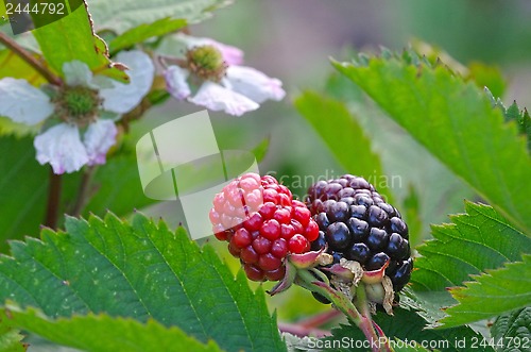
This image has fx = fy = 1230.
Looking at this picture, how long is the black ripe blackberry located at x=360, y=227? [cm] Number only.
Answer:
2.1
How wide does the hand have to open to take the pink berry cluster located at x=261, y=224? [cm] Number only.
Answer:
1.4
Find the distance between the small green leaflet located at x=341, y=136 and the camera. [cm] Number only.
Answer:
26.1
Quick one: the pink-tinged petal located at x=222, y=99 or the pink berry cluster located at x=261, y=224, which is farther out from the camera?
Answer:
pink-tinged petal
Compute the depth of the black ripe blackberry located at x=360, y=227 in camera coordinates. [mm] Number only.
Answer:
192
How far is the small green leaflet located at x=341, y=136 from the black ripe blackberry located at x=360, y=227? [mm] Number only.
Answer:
71
